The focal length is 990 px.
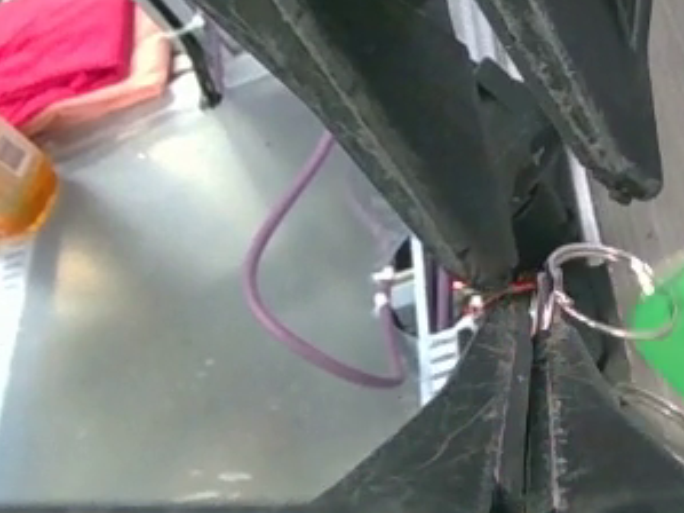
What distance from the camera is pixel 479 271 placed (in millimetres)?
155

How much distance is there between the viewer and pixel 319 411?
0.645 meters

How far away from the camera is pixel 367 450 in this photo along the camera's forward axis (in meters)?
0.611

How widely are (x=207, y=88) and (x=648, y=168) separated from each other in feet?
2.453

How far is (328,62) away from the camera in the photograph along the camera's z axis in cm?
15.8

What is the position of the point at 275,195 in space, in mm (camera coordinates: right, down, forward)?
(-46, -46, 771)

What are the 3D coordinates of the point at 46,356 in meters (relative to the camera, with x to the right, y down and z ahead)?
(-0.213, 0.074, 0.802)

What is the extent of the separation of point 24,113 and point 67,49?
6.8cm

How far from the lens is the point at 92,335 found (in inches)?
31.09

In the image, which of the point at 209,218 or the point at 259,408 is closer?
the point at 259,408

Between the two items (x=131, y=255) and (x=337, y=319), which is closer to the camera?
(x=337, y=319)

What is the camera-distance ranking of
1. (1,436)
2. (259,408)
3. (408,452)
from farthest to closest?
(1,436), (259,408), (408,452)

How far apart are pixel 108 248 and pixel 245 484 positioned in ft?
0.888

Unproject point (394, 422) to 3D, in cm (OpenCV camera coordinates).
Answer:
(3.4, 10.1, 61.2)

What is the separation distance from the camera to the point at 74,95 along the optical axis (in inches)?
35.78

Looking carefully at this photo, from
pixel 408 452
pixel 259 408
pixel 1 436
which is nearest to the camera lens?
pixel 408 452

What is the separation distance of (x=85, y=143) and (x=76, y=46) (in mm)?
85

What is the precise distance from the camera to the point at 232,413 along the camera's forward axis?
2.233 ft

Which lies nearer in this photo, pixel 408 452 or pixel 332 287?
pixel 408 452

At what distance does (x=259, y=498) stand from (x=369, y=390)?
9.2 centimetres

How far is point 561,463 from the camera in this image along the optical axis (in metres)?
0.088

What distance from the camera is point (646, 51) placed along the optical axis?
159 mm

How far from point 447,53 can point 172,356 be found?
0.576 meters
